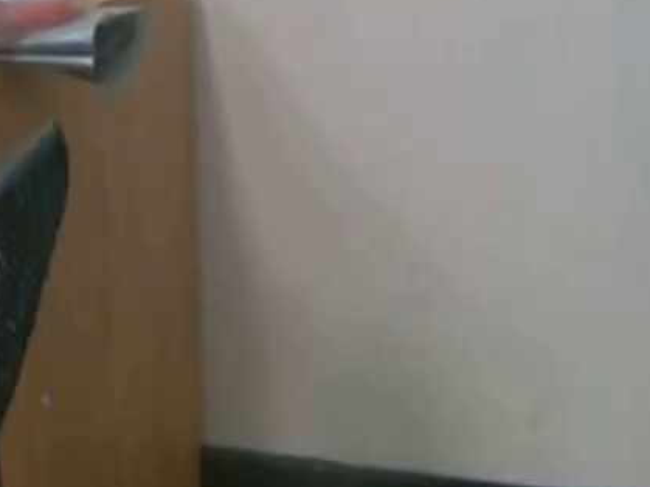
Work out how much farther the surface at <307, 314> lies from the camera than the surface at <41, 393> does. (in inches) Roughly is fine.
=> The depth of the surface at <307, 314> exceeds that of the surface at <41, 393> by 12 inches.
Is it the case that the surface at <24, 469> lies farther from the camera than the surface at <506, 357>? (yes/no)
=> No.
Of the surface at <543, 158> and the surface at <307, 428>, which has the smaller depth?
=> Of the two, the surface at <543, 158> and the surface at <307, 428>, the one nearest the camera is the surface at <543, 158>.
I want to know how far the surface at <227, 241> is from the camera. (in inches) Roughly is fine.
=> The surface at <227, 241> appears at a camera distance of 29 inches.
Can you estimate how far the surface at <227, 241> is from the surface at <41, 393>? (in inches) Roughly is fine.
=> The distance separating the surface at <41, 393> and the surface at <227, 241> is roughly 12 inches.
